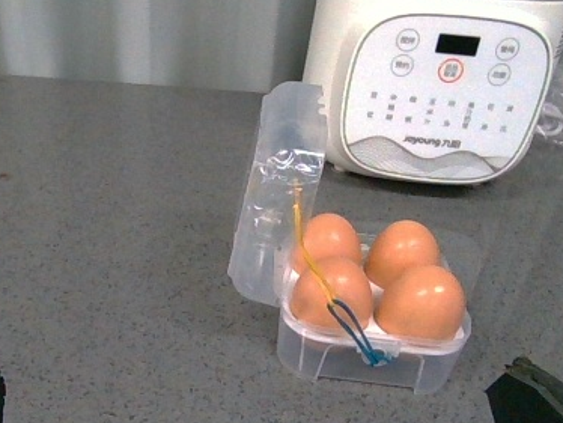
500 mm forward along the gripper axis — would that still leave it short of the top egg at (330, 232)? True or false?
False.
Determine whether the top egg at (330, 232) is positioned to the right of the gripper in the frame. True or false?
True.
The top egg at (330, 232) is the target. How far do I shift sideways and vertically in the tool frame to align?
69 mm right / 92 mm down.
